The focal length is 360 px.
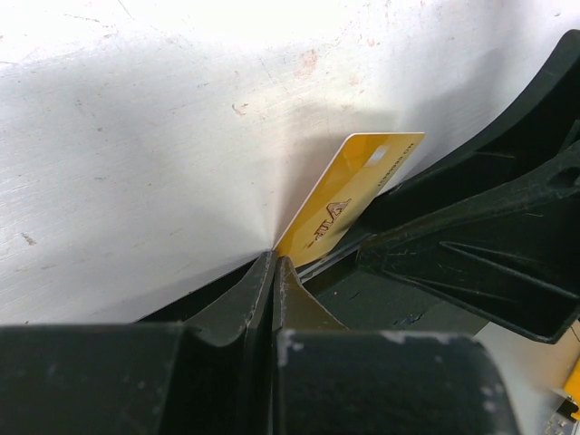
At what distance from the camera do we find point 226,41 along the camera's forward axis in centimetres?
11.2

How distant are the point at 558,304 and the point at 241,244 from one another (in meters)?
0.123

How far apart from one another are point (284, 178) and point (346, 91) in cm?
4.4

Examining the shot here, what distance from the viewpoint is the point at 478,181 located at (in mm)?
164

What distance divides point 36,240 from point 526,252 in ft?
0.543

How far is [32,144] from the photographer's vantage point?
93 mm

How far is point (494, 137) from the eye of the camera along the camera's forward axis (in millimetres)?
155

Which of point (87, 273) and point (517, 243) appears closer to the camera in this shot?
point (87, 273)

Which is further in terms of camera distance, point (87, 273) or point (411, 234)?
point (411, 234)

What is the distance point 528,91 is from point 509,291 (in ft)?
0.288

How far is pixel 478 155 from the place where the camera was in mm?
158

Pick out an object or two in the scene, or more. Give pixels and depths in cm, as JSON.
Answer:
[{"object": "credit card", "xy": [349, 204], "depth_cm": 15.5}]

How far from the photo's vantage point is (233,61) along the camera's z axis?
0.377 feet

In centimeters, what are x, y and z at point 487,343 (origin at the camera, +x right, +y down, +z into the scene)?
(17.8, 10.8, 31.5)

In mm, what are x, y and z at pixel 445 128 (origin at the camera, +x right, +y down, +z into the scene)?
(83, -49, 187)

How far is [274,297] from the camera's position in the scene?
99 millimetres

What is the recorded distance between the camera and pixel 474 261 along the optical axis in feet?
0.461

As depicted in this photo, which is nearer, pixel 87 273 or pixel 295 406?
pixel 295 406
